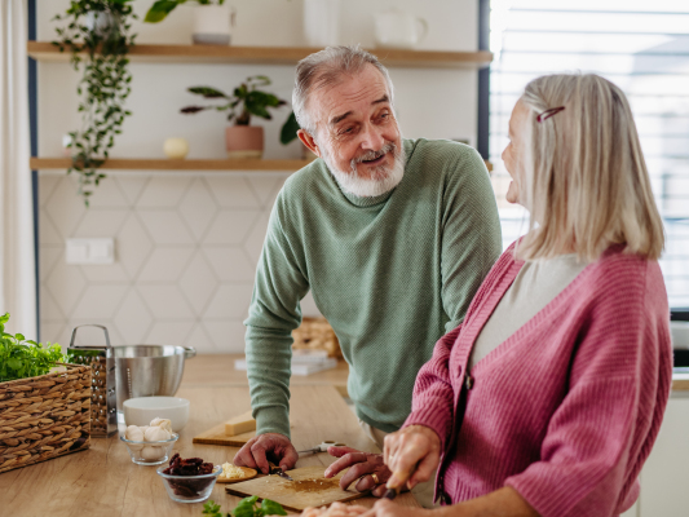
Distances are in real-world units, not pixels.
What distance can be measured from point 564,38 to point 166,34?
162 cm

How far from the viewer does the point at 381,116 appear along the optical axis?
4.97 feet

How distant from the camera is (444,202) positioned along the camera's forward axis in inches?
59.5

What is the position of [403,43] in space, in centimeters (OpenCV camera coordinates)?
(22, -80, 260)

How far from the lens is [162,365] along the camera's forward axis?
1647mm

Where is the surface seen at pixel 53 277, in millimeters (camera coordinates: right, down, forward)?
(-1117, 72, 2718)

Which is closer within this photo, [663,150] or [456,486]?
[456,486]

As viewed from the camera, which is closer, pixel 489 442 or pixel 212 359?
pixel 489 442

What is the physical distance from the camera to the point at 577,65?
2.93m

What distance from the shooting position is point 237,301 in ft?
9.16

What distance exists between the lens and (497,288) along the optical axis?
116cm

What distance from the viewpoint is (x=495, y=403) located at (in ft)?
3.35

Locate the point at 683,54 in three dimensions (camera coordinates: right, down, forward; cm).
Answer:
(144, -87, 295)

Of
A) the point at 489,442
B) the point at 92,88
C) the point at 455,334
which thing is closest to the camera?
the point at 489,442

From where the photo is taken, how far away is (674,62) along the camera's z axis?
2.95 m

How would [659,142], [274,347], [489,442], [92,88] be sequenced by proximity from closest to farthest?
[489,442] → [274,347] → [92,88] → [659,142]

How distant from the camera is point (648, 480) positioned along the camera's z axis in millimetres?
2172

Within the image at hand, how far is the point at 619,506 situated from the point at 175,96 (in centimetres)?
223

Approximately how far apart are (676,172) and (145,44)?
2.22 metres

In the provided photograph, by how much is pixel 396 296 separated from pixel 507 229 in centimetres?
157

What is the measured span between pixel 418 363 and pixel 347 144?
0.51 meters

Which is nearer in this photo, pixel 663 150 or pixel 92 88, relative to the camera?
pixel 92 88

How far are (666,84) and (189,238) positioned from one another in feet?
6.85
